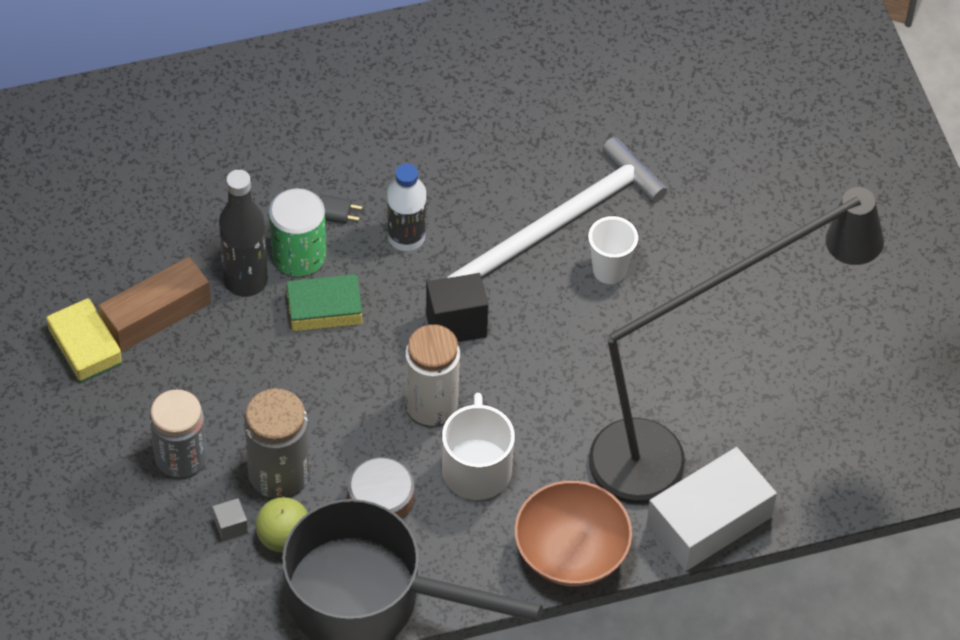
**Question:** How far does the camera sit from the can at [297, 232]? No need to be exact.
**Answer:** 403 centimetres.

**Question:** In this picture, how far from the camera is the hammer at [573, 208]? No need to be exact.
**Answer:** 416 centimetres.

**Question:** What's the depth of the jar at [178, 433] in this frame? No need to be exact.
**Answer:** 385 centimetres.

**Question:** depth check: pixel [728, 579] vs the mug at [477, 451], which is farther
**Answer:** Pixel [728, 579].

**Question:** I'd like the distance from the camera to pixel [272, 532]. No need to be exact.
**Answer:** 384 centimetres.

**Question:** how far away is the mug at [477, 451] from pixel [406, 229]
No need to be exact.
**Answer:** 34 centimetres.

